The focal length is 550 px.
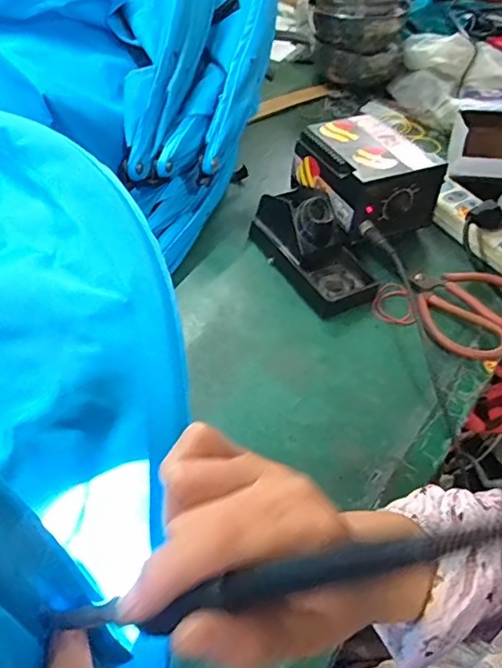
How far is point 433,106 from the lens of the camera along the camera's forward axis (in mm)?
745

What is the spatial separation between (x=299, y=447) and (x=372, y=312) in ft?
0.574

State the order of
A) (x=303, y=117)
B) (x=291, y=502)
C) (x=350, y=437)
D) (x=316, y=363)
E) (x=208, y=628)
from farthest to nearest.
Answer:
(x=303, y=117) > (x=316, y=363) > (x=350, y=437) > (x=291, y=502) > (x=208, y=628)

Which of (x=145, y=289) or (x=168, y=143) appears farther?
(x=168, y=143)

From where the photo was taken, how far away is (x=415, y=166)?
580 mm

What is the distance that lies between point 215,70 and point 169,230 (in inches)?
6.96

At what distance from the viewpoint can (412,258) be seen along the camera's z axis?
637mm

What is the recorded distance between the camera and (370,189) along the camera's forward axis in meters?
0.577

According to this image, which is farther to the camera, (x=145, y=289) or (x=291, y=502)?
(x=145, y=289)

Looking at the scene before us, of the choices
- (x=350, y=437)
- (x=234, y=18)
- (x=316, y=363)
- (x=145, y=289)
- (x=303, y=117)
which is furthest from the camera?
(x=303, y=117)

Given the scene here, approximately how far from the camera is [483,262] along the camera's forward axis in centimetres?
61.5

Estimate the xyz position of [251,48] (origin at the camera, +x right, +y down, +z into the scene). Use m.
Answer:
(-0.001, -0.292, 0.567)

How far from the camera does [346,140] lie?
60.4 cm

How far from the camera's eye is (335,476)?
1.491 ft

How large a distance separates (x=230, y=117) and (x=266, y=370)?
0.889 feet

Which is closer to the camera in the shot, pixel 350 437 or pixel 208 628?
pixel 208 628

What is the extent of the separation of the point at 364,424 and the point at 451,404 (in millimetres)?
84

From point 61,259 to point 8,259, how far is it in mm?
34

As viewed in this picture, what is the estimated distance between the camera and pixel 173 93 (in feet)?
1.786

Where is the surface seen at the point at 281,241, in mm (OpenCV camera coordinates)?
(31, -96, 578)

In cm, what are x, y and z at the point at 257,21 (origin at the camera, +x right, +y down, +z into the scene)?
(0.6, -31.9, 56.6)

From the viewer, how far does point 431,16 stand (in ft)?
2.469

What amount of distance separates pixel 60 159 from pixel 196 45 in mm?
267
